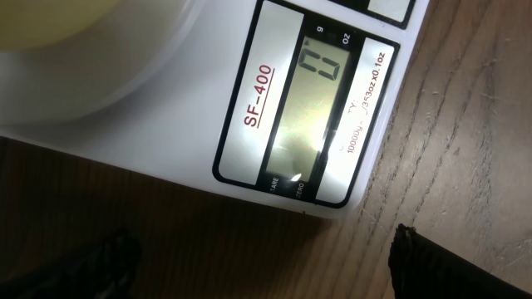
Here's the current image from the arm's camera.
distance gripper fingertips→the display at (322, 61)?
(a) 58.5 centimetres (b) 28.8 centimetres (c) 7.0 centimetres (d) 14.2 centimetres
(c)
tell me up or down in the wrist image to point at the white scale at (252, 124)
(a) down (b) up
(b)
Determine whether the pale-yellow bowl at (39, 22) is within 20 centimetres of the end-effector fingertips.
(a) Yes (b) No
(a)
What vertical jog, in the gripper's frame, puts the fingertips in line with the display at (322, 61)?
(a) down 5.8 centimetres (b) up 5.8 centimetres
(b)
